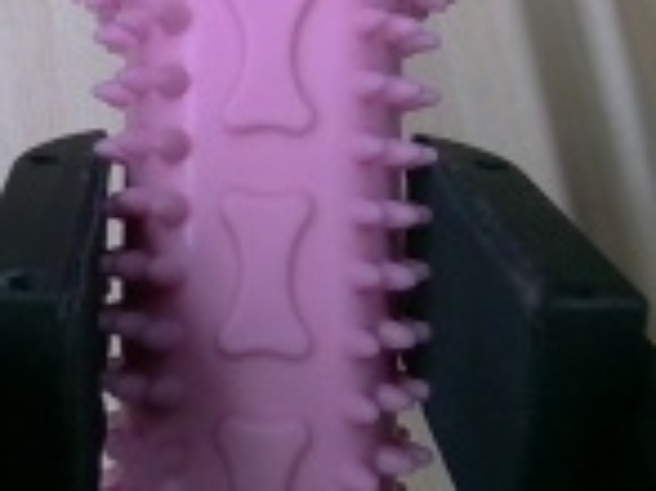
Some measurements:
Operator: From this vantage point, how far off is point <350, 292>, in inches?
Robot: 3.1 inches or so.
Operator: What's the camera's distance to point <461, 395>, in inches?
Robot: That's 3.3 inches.
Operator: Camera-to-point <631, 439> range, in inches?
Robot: 2.9 inches or so.
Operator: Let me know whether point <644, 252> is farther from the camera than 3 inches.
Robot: Yep.
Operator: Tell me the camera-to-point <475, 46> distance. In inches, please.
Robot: About 7.8 inches.
